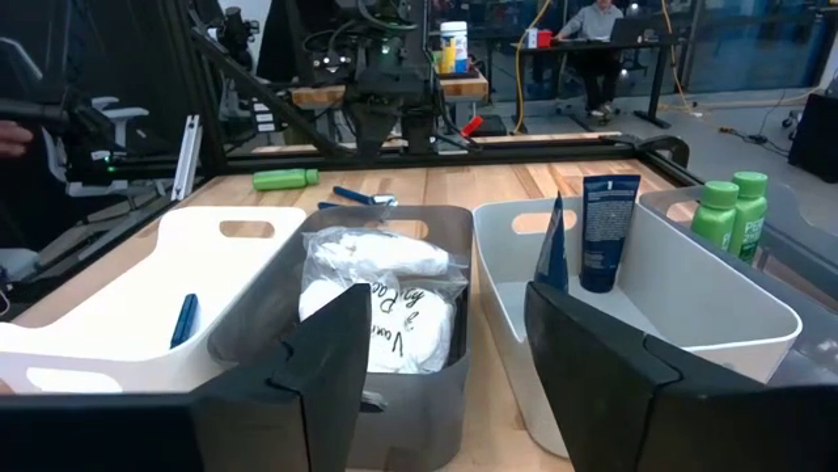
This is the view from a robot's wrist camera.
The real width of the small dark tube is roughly 1.5 in.
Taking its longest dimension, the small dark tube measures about 4.0 in.
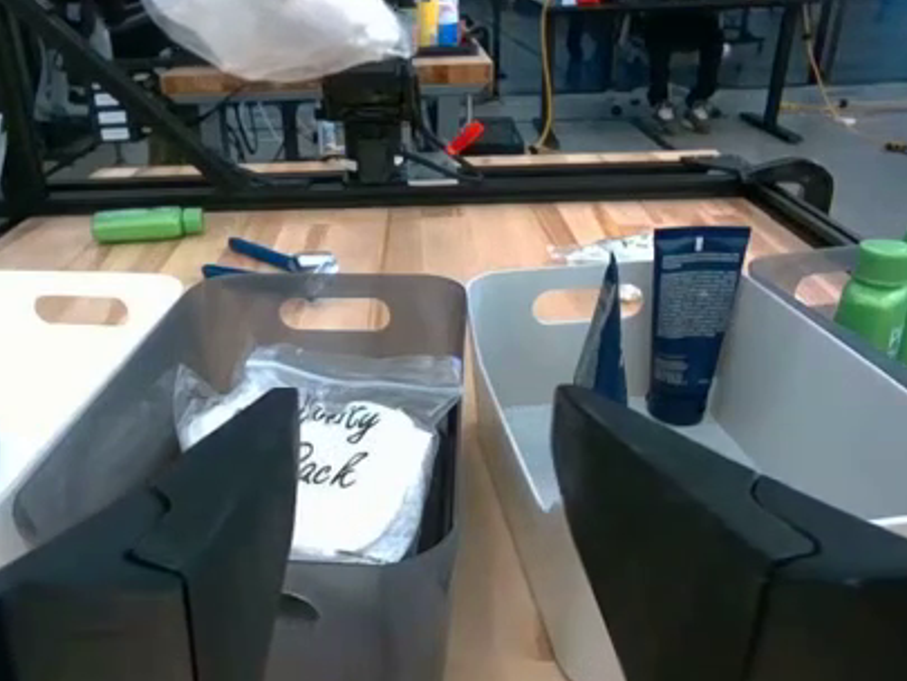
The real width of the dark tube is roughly 1.4 in.
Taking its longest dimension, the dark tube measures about 4.0 in.
